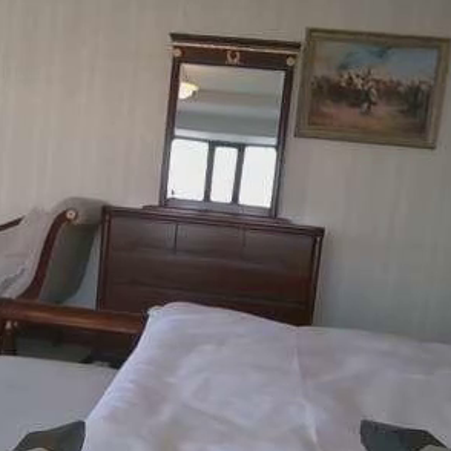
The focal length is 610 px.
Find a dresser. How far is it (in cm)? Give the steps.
Position in the image: (163, 255)
Edges: (101, 256), (316, 273)
Span in pixels = √((316 - 101)² + (273 - 256)²) = 216 px
Actual span ≈ 109.4 cm
Depth = focal length · actual span / span in pixels = 610 · 109.4 / 216 = 309.0 cm
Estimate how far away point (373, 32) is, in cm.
331.9
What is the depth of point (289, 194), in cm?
347.8
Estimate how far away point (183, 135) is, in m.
3.451
